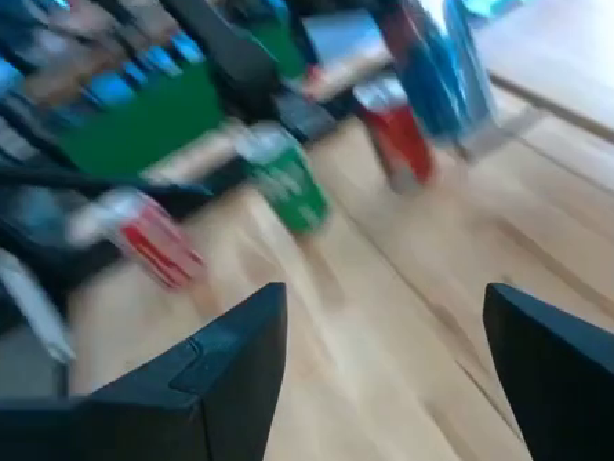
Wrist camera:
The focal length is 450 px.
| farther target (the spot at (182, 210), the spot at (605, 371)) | The spot at (182, 210). |
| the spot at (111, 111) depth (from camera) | 1535 mm. |
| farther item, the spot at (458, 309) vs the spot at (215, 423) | The spot at (458, 309). |
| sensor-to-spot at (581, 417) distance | 66 mm. |
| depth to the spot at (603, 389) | 60 mm. |
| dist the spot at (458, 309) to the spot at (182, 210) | 420 mm. |
